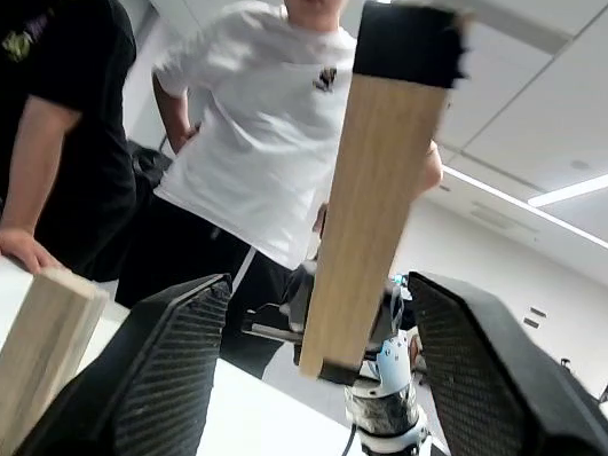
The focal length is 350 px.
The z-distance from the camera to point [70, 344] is 19cm.
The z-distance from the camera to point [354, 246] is 10cm.
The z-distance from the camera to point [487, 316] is 6cm.
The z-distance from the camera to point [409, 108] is 8cm.
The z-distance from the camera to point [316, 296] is 12cm.
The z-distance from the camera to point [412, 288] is 10cm.
